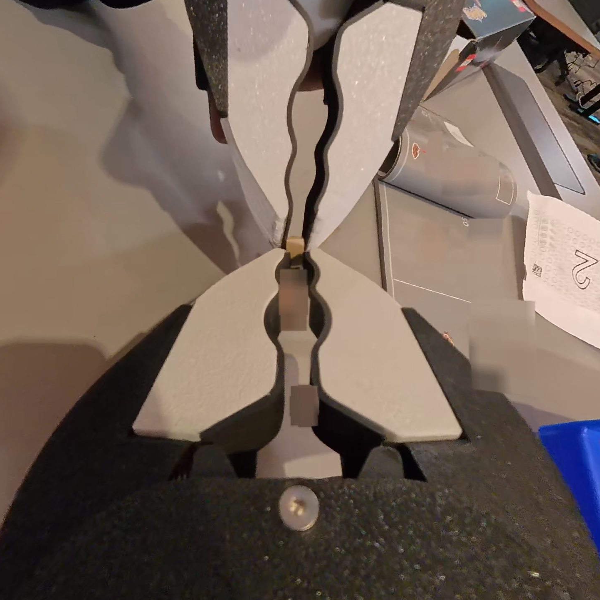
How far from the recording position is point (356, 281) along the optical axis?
10.6 cm

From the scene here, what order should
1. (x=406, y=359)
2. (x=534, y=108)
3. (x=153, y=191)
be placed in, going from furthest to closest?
(x=534, y=108) → (x=153, y=191) → (x=406, y=359)

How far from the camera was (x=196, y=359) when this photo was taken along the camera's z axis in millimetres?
80

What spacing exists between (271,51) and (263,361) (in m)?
0.099

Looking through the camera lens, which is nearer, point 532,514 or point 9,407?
point 532,514

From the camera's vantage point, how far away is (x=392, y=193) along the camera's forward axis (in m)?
0.277

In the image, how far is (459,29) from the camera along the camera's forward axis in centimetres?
32.1

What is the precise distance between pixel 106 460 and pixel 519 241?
39.6 cm

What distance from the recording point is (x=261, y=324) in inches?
3.52

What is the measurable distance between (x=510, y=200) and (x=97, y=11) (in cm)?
35.4

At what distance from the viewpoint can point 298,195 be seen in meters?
0.236

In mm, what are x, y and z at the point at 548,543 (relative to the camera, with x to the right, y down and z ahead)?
(37, 36, 53)

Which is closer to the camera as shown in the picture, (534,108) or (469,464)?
(469,464)

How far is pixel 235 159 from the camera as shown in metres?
0.121

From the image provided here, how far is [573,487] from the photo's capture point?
0.190 metres

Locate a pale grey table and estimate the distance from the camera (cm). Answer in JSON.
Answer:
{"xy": [28, 266], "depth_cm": 14.8}

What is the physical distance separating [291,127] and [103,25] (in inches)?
8.10

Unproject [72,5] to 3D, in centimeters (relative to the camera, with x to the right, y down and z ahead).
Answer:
(-15.1, -19.5, 20.7)
